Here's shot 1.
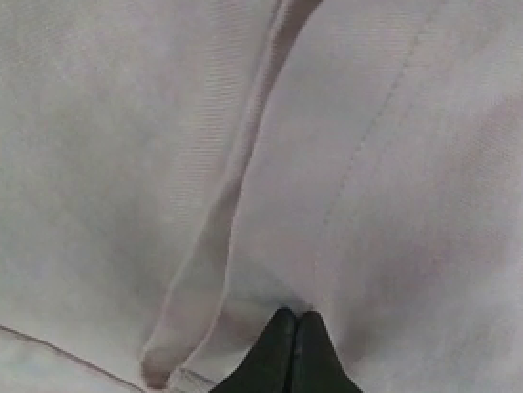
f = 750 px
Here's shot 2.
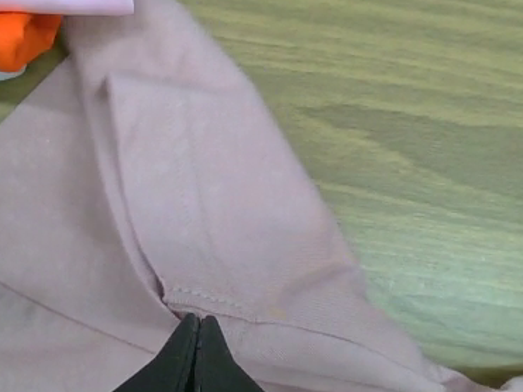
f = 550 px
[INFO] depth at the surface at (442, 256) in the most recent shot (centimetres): 23.9
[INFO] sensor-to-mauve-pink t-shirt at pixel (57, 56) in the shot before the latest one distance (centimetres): 12.7
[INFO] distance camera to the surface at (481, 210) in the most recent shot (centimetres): 24.3
